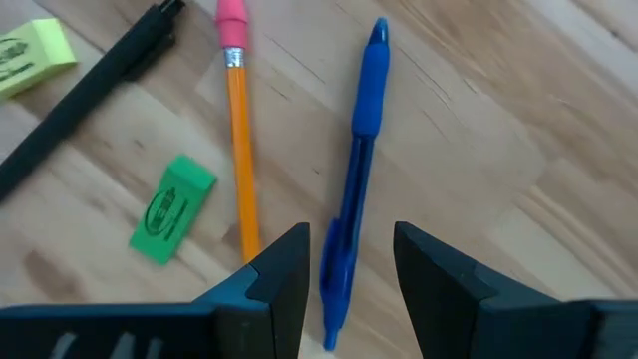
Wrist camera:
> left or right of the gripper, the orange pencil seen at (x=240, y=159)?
left
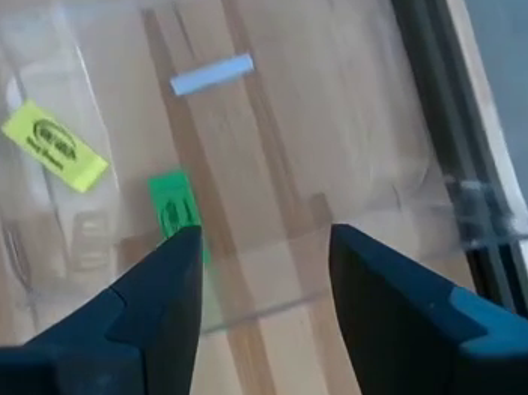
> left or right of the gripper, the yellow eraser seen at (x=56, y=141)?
left
